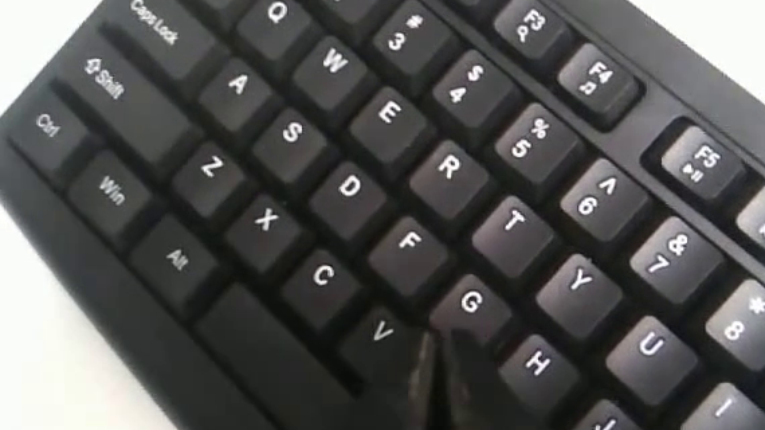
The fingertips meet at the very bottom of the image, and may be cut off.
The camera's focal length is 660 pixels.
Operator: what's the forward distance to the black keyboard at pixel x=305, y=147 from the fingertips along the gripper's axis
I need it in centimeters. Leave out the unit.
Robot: 5.2
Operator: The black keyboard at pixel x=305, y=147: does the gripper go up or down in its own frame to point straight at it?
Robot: up
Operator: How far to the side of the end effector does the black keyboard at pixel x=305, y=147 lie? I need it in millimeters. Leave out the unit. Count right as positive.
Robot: -30
